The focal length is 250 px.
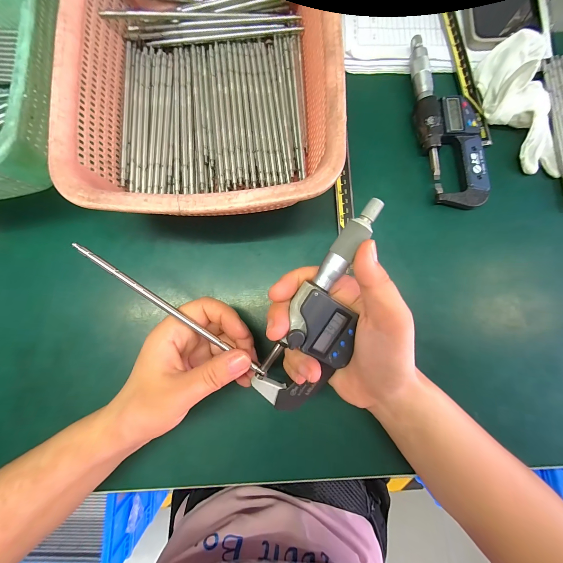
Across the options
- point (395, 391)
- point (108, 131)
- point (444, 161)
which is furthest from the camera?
point (444, 161)

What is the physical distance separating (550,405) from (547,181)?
213 mm

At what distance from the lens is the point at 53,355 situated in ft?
0.784

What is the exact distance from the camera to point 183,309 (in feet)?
0.618

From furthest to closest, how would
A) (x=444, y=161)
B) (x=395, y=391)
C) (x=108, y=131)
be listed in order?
(x=444, y=161) > (x=108, y=131) > (x=395, y=391)

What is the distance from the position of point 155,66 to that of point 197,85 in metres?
0.047

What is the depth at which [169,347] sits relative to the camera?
17.8 centimetres

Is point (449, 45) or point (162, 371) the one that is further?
point (449, 45)

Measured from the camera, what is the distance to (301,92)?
25.7 centimetres

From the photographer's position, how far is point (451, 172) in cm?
26.1

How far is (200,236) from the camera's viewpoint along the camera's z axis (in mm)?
253

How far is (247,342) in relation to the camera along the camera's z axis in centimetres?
19.1

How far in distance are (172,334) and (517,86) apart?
37.8cm

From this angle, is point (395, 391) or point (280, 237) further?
point (280, 237)

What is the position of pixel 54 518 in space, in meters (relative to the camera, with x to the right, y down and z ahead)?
(-0.164, 0.171, 0.184)

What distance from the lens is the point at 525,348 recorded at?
0.233 meters

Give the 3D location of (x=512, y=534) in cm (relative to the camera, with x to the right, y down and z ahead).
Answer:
(16.1, 17.6, 17.7)

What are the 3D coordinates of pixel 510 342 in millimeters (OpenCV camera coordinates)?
(212, 56, 236)

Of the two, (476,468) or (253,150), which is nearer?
(476,468)

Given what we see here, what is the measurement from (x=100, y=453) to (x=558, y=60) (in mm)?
533

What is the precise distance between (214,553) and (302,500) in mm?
98

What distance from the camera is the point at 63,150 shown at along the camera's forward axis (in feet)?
0.625

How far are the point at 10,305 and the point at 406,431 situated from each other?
36.9cm
